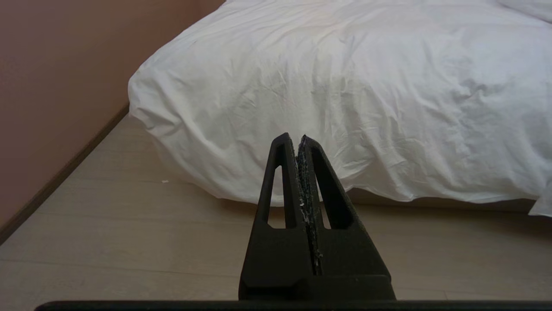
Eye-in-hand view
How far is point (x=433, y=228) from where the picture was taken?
965 mm.
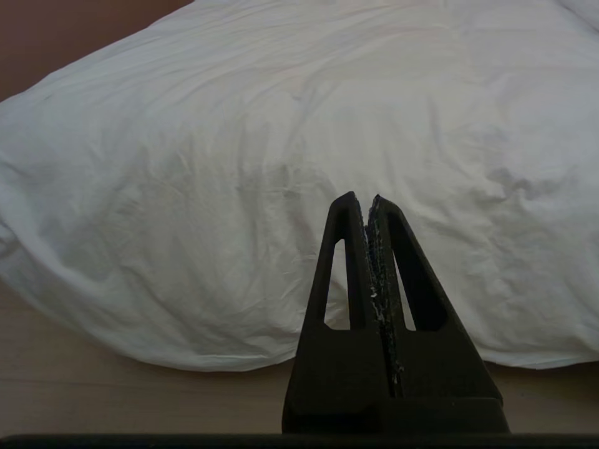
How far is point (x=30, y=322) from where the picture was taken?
1092 mm.
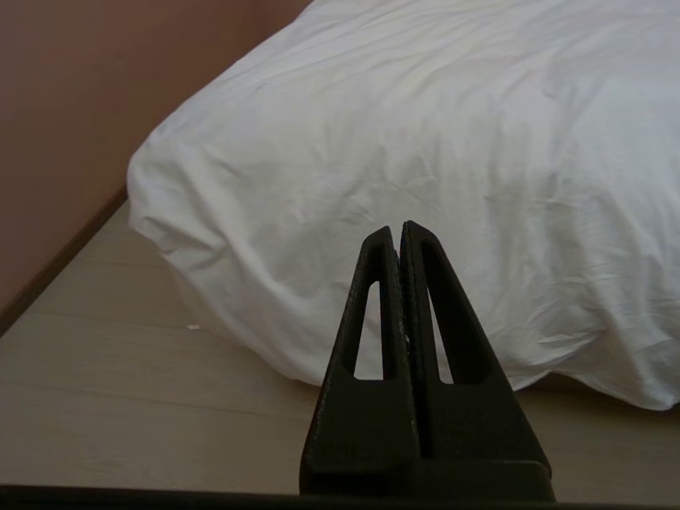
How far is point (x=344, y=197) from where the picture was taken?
615 mm.
